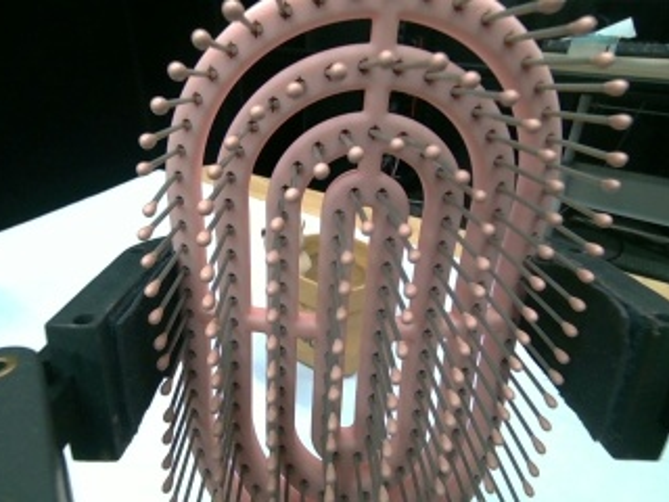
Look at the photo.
Q1. If I'm looking through this camera, how far away is point <429, 170>?
A1. approximately 9.0 cm

Q2. Tell me how far into the scene point <67, 362> sits, measured from the camera.
A2. approximately 6.7 cm

Q3. Distance from camera to point <93, 323>: does it exceed 3 cm? (Y/N)
A3. Y

Q4. How far does point <7, 118> sit from point <67, 362>?
A4. approximately 125.1 cm

Q5. Depth to point <479, 130>, please.
A5. approximately 8.7 cm

